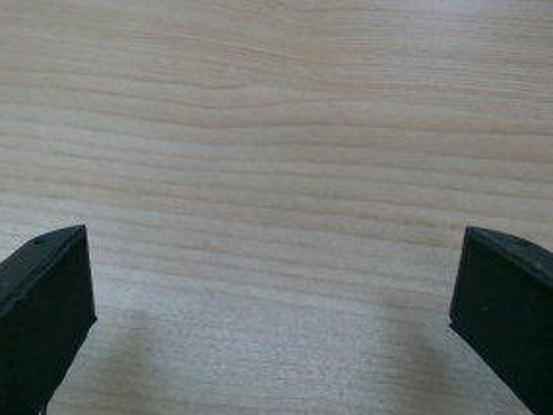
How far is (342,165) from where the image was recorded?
13.9cm

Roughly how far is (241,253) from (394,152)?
0.062 metres

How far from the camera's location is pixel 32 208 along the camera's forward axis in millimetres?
123

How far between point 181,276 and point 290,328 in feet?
0.108

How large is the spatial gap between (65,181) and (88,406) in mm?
69

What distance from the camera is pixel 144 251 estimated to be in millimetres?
118

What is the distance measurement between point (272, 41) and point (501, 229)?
0.106 metres

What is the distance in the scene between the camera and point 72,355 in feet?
0.251

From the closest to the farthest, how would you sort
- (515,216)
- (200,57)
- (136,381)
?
(136,381)
(515,216)
(200,57)

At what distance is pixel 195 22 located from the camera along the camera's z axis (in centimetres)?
17.3

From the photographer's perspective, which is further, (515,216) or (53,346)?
(515,216)

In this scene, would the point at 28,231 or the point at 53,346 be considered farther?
the point at 28,231

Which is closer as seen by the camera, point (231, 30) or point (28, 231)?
point (28, 231)

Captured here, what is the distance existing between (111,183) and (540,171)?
136mm

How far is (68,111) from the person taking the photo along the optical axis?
0.144m

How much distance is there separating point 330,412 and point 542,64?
0.492 feet

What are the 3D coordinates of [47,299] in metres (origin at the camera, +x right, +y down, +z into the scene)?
(-0.039, 0.016, 0.068)

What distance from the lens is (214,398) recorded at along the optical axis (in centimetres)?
10.0

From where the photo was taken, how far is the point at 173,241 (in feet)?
0.397

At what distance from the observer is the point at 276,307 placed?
4.44 inches

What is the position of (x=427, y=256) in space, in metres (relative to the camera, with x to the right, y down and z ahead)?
(0.042, 0.014, 0.124)

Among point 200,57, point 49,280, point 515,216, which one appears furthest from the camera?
point 200,57

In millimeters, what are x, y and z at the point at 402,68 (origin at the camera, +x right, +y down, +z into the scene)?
(47, -52, 164)
